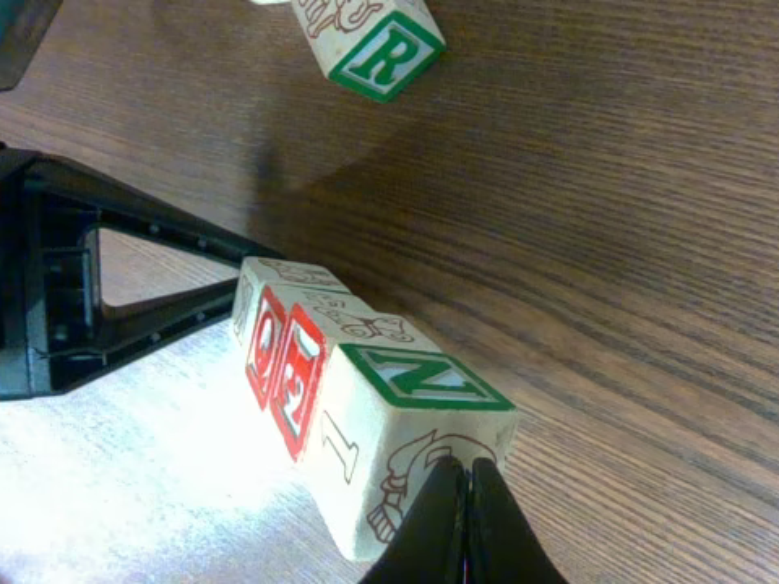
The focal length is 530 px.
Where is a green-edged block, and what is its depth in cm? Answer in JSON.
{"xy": [398, 49], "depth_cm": 16.1}
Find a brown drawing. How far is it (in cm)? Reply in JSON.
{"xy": [430, 446], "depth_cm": 9.3}
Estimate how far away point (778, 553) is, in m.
0.130
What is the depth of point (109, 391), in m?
0.277
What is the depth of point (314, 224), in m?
0.203
